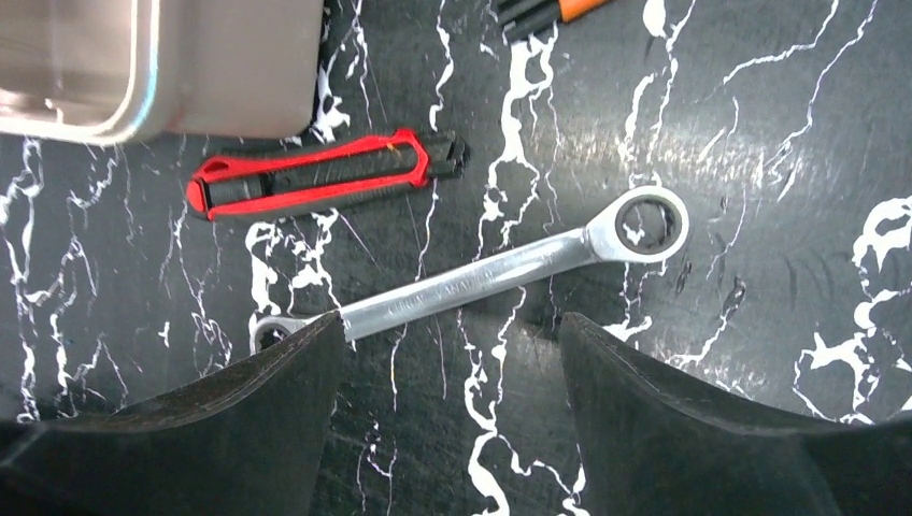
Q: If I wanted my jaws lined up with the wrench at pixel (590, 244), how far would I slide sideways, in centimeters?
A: That's 6.2 centimeters to the right.
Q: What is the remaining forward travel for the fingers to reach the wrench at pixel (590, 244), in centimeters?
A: About 5.7 centimeters along the axis.
